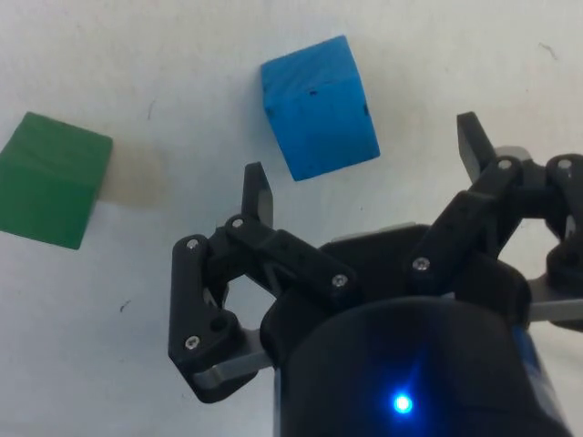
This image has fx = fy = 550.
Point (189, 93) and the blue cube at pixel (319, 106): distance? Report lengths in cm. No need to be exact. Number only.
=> 9
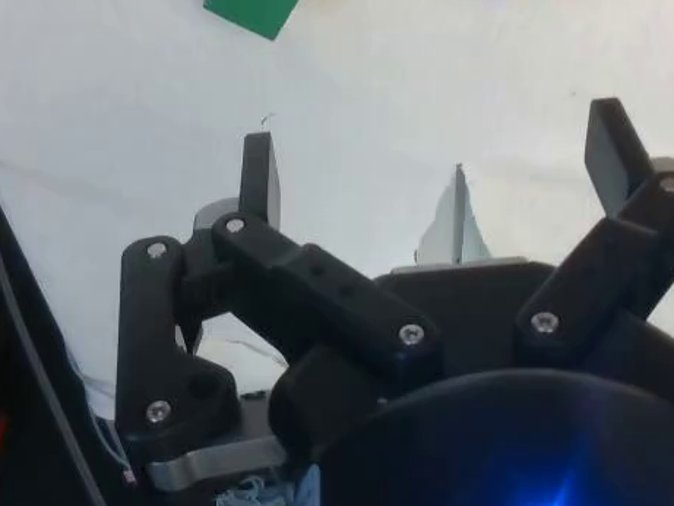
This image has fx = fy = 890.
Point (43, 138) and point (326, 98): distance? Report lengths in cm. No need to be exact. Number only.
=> 22
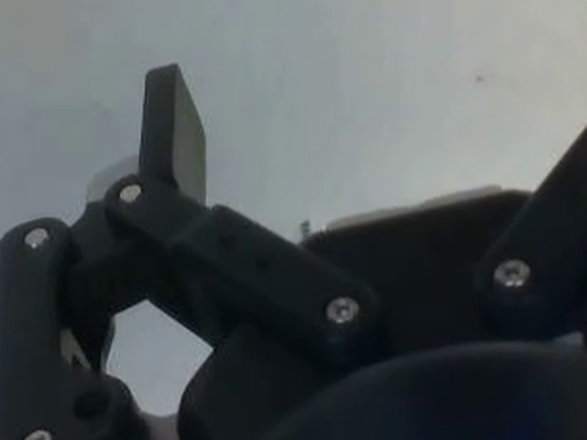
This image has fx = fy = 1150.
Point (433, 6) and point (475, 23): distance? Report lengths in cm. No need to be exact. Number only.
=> 2
